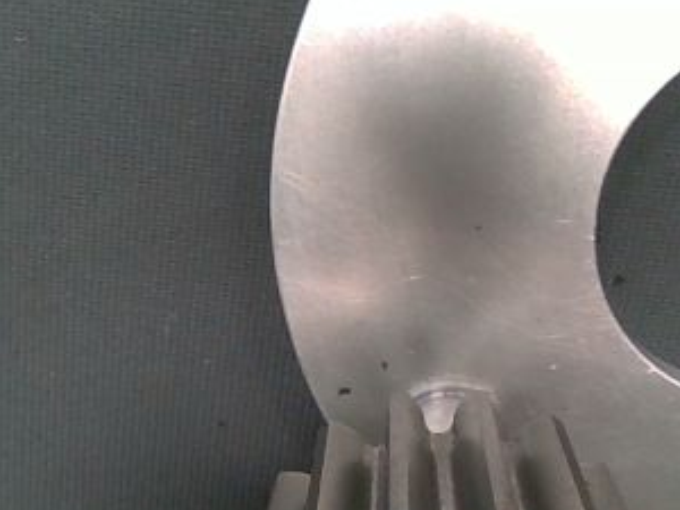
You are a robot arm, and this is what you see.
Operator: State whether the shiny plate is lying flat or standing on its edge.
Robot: The shiny plate is lying flat on the dark surface.
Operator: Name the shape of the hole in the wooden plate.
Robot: The plate is metal, not wooden; its hole looks round.
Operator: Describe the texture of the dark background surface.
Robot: It has a fine, woven-looking texture like fabric.
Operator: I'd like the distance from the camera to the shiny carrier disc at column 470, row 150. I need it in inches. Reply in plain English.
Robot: Its depth is about 4.5 in.
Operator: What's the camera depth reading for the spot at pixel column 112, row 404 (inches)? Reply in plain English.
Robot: It's 5.4 in away.
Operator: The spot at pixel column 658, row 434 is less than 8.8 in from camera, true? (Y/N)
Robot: Y
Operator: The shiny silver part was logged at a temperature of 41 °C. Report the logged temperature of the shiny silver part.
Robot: 41 °C
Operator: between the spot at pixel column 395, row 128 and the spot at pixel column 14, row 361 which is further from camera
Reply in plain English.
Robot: Farther: the spot at pixel column 14, row 361
